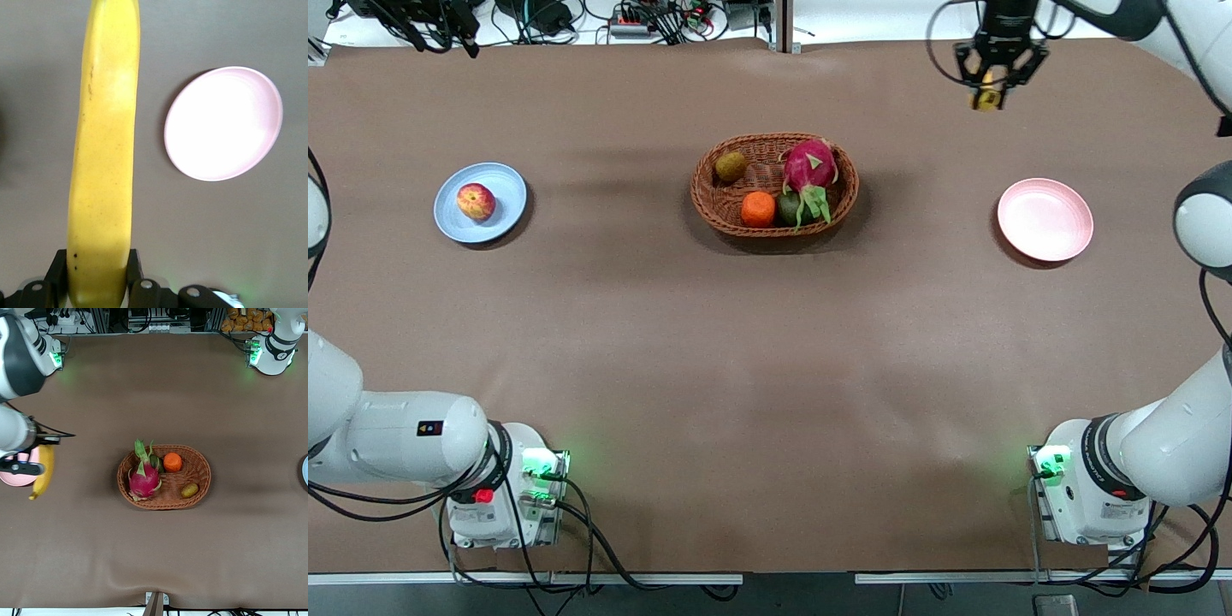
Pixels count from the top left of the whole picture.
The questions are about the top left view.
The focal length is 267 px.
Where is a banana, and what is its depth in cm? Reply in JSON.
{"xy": [104, 158], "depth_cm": 13.5}
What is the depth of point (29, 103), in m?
0.417
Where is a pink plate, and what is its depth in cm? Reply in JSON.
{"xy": [224, 124], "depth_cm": 45.0}
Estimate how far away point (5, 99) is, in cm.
41.1
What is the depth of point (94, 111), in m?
0.135
